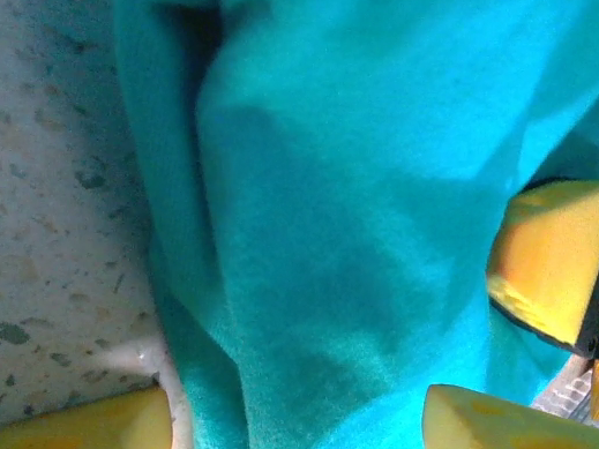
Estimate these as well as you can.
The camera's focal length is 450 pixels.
Query: How far back from the lens is the surface at (361, 128)? Use m. Number only.
Result: 0.08
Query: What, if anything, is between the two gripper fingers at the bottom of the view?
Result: A piece of teal fabric lies between the two fingers, though it isn't clear whether they are gripping it.
Query: does the teal t-shirt at (381, 255) exceed 0.06m in distance from the camera
Return a boolean.
Result: True
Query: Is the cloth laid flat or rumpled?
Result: Rumpled, with folds
Query: Please report how much more distance separates the camera from the surface at (515, 331) than from the surface at (217, 191). Use m. Number only.
Result: 0.10
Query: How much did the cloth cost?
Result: Can't tell from the photo
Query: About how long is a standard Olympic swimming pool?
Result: 50 metres
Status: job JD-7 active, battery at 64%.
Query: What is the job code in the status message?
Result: The job code is JD-7.
